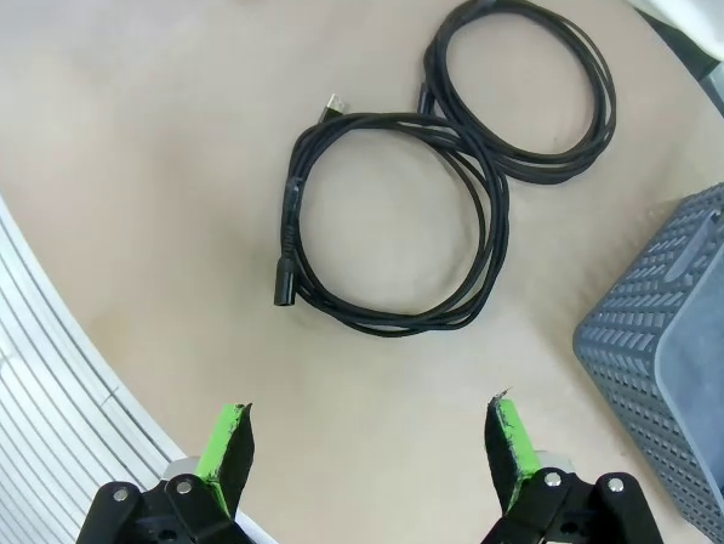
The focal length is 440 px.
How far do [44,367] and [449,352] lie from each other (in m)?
0.497

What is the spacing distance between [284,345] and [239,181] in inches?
5.05

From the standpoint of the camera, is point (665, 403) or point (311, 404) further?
point (311, 404)

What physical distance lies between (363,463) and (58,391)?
41.2 cm

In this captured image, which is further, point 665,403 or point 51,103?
point 51,103

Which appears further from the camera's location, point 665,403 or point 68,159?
point 68,159

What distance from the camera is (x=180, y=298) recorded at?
318mm

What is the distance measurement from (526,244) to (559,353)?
90 millimetres

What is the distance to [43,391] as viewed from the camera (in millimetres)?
451

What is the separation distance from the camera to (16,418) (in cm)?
44.8

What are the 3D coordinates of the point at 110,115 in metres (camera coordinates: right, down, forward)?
(-0.219, -0.138, 0.325)

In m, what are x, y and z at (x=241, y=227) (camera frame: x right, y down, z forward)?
(-0.090, -0.034, 0.320)

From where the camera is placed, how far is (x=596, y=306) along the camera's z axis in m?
0.314

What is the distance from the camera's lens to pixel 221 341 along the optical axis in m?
0.316

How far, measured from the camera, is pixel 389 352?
1.037 feet

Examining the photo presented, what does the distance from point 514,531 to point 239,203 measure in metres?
0.295

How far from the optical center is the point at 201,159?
0.323 metres

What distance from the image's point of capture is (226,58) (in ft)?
1.073

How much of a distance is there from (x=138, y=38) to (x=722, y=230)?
0.489m

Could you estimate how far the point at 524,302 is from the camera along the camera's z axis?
1.044 ft

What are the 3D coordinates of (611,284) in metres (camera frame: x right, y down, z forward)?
(0.204, 0.009, 0.319)
